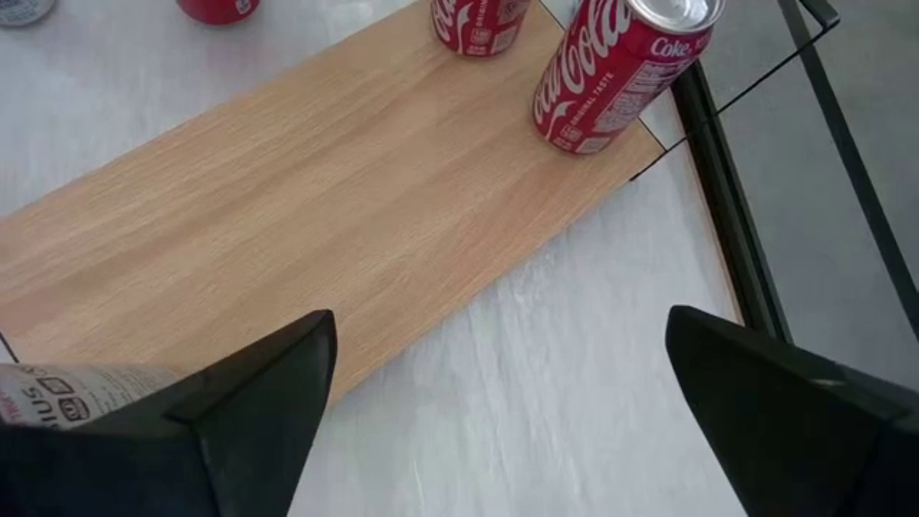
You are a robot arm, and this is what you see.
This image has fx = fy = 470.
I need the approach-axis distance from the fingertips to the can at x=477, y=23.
Looks like 23.8 cm.
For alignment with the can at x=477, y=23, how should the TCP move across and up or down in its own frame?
You'd move 0.4 cm right and 9.4 cm up.
